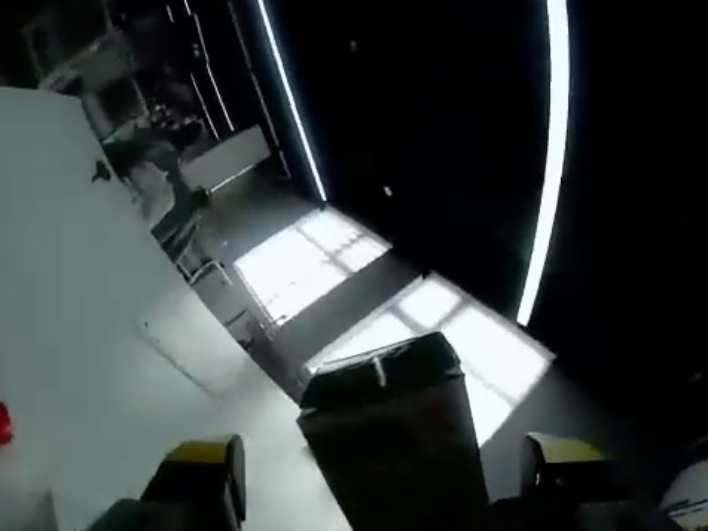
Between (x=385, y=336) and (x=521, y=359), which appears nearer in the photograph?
(x=521, y=359)

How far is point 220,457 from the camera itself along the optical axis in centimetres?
7.8

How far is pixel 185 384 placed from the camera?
441 millimetres

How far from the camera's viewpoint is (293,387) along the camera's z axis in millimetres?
2785

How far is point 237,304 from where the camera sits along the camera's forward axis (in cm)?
354.0

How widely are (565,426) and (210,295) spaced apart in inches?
147.83

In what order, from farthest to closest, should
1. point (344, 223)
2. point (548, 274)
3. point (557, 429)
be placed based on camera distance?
point (344, 223), point (548, 274), point (557, 429)

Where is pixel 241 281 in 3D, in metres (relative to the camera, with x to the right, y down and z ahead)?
(-1.678, 0.218, 4.497)

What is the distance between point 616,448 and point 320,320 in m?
3.270

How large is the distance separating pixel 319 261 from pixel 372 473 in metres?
4.346

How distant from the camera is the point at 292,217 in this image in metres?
5.385

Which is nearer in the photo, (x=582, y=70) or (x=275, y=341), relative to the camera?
(x=582, y=70)

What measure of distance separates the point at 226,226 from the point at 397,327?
382.4cm

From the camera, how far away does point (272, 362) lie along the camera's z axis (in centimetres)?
302.3

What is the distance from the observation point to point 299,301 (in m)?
3.934

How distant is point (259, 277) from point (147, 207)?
3514mm

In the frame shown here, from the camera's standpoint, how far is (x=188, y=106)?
167.81 inches

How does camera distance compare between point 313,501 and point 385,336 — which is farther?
point 385,336

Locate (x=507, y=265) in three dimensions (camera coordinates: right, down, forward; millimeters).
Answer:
(1504, -21, 2840)

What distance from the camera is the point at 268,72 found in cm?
425.0

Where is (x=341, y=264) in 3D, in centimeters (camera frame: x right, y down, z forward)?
(-17.1, -2.0, 425.2)

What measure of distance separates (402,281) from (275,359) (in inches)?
66.03

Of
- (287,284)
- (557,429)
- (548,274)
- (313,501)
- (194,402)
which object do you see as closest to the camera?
(194,402)
